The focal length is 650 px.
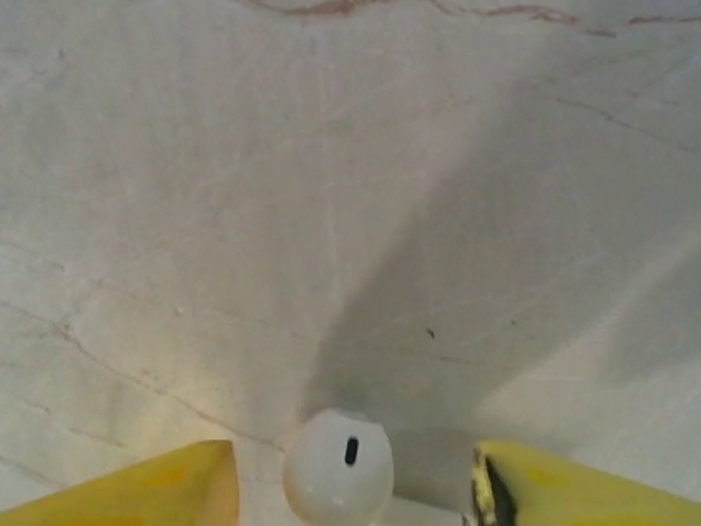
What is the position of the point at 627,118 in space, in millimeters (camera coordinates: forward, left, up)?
(83, -35, 19)

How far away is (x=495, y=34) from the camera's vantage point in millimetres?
78

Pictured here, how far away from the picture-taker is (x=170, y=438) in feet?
0.319

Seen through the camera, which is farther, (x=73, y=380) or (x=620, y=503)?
(x=73, y=380)

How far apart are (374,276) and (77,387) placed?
0.045 m

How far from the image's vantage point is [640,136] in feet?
0.275

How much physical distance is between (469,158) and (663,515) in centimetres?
4.6

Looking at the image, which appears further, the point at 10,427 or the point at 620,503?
the point at 10,427

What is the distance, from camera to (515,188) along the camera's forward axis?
85 millimetres

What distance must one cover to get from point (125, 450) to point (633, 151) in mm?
83

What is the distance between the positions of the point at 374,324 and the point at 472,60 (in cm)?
3.8

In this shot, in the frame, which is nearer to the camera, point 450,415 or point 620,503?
point 620,503

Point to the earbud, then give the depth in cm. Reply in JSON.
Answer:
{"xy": [338, 467], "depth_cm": 9.0}

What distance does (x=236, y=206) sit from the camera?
84 mm

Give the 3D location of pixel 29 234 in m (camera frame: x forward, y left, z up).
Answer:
(0.084, 0.042, 0.004)

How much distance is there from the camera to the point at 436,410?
9.8 cm

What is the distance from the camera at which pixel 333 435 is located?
0.298 feet

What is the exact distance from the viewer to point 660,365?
0.320ft
